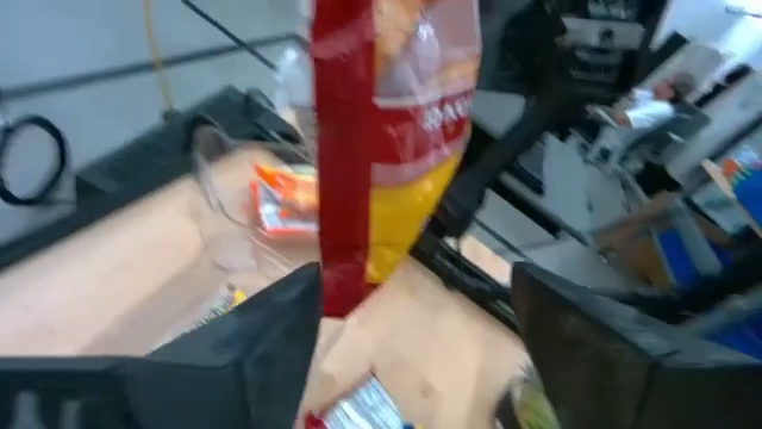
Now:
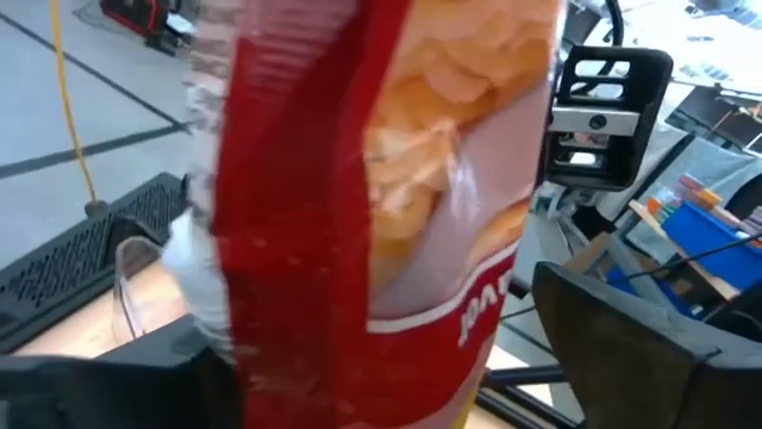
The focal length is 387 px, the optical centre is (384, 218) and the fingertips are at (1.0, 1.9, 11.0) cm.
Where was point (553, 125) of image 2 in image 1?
[567, 34]
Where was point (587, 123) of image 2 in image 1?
[596, 34]
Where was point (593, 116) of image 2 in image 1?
[601, 27]
